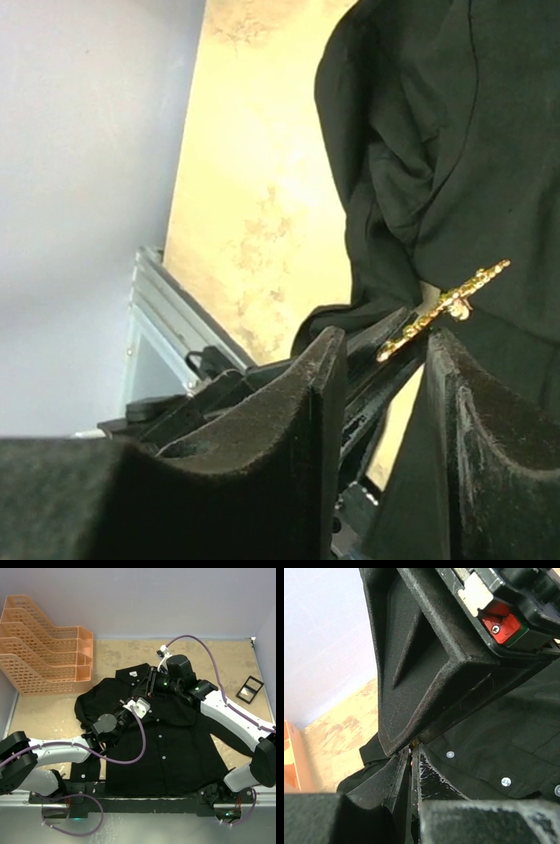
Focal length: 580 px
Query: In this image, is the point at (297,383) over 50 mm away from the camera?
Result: Yep
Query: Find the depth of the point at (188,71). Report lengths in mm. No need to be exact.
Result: 681
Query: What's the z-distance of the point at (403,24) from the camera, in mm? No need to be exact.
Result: 386
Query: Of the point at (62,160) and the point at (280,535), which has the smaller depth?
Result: point at (280,535)
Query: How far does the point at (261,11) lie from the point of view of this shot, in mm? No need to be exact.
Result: 534
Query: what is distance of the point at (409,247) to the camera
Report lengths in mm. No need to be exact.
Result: 376
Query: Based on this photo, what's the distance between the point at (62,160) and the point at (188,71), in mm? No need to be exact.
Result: 168
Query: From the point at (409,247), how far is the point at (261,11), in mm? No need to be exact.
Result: 292
